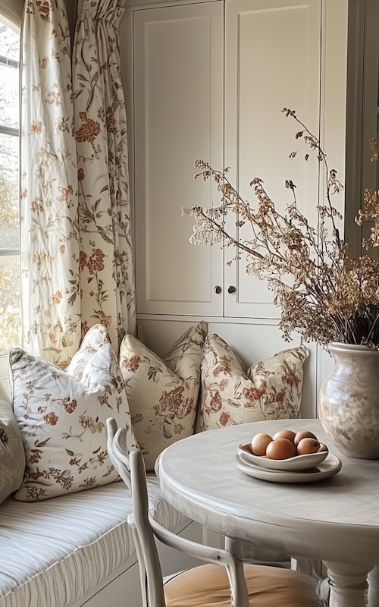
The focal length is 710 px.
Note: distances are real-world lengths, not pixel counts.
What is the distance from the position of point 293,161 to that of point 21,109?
1091 millimetres

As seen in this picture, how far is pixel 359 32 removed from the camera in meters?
2.99

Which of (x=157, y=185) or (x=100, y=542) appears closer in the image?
(x=100, y=542)

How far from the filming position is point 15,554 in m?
1.86

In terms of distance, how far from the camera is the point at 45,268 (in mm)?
2744

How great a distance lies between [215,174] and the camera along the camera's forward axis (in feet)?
6.02

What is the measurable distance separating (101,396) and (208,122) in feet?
4.18

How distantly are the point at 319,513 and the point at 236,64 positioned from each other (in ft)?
6.87

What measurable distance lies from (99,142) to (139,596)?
1731 millimetres

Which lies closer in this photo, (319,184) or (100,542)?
(100,542)

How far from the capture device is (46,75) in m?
2.73

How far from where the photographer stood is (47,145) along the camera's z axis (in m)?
2.72

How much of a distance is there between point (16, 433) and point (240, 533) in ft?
3.51

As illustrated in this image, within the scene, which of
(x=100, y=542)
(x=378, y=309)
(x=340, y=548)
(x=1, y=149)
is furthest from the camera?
(x=1, y=149)

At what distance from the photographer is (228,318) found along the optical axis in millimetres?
2998

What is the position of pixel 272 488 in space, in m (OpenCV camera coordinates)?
(0.18, 0.39, 1.51)

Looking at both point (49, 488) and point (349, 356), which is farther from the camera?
point (49, 488)

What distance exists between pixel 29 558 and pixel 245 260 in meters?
1.55

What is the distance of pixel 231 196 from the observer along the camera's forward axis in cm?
299

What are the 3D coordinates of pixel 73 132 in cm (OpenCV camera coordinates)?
(-47, -69, 285)

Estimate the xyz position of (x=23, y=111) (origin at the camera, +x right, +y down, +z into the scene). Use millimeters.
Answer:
(-636, -735, 2703)

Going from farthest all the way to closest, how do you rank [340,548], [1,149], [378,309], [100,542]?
1. [1,149]
2. [100,542]
3. [378,309]
4. [340,548]

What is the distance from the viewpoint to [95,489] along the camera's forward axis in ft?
7.80
